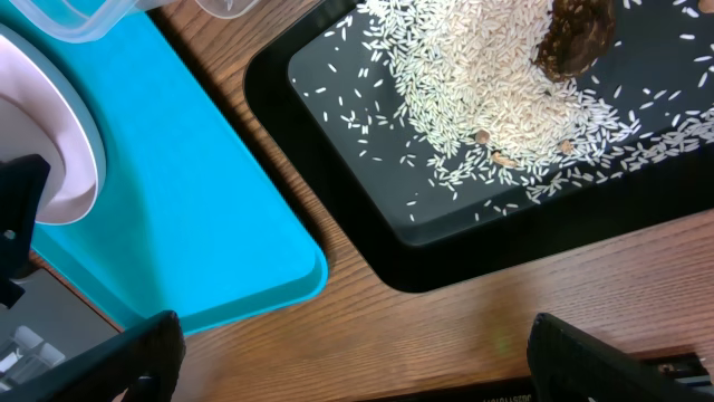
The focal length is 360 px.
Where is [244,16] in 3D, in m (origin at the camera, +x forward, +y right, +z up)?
(0.220, -0.067, 0.112)

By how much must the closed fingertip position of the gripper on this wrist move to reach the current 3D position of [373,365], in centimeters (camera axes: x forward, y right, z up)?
(29.1, 2.1, -14.3)

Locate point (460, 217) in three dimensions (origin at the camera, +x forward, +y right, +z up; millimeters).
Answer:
(261, 77, -13)

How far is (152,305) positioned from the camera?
41.2cm

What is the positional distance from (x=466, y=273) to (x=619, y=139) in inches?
4.75

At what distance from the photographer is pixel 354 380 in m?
0.41

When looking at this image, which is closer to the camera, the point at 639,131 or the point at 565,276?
the point at 639,131

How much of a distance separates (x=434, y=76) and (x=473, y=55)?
0.078 feet

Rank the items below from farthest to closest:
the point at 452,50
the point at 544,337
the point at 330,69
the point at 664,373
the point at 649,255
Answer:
the point at 664,373
the point at 649,255
the point at 330,69
the point at 452,50
the point at 544,337

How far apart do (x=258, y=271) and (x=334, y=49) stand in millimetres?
215

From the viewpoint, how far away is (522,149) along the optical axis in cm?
22.3

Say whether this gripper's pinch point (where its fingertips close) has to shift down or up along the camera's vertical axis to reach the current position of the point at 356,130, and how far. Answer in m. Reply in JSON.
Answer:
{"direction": "up", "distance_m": 0.081}

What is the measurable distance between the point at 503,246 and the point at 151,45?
272mm

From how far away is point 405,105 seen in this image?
0.738 feet

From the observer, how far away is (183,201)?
312 millimetres

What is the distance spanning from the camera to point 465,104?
0.22 m

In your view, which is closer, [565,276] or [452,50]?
[452,50]

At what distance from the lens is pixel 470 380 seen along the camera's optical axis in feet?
1.13

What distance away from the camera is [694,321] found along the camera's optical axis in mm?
268

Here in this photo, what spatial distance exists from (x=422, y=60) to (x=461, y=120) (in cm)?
4.3

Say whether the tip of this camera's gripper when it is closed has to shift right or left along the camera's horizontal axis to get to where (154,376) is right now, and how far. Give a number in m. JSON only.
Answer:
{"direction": "left", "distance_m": 0.046}

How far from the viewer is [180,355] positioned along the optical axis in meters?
0.10

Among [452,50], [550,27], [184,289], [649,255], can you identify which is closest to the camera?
[550,27]

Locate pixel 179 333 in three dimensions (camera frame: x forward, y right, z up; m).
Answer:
(0.095, -0.046, -0.035)

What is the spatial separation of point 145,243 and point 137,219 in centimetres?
3.0

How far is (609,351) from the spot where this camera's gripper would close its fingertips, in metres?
0.06

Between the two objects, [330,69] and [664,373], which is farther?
[664,373]
